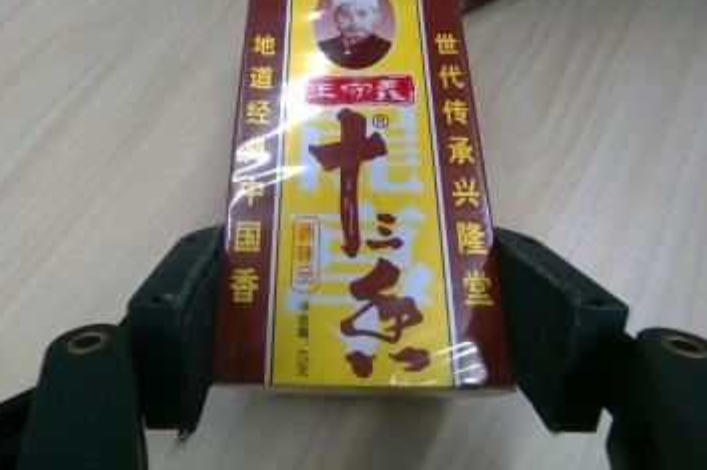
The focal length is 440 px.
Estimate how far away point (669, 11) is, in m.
0.163
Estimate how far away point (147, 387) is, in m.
0.066
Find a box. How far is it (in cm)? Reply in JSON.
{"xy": [361, 301], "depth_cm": 8.0}
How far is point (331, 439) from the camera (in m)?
0.113
